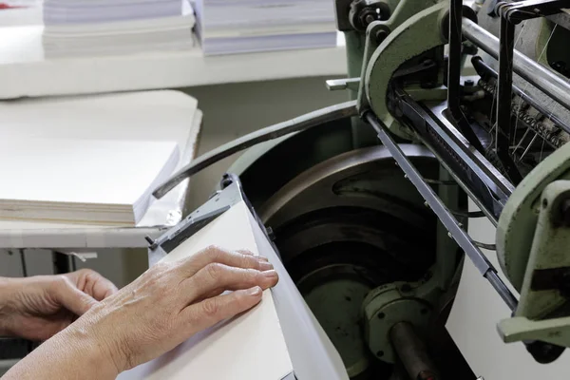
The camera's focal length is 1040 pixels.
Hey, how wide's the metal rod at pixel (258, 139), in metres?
I'd estimate 0.023 m.

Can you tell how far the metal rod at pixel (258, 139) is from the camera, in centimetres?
Close to 196.2 cm.

